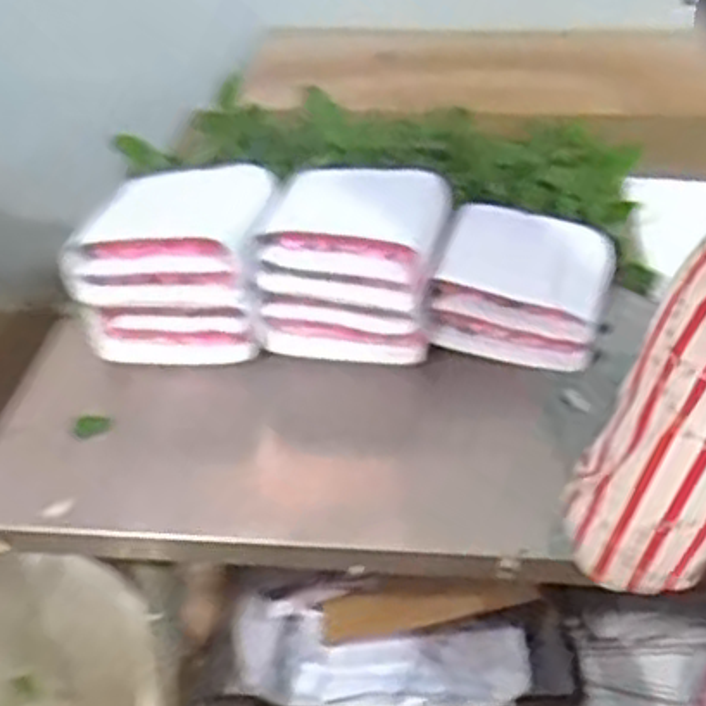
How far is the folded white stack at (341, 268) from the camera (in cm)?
120.0
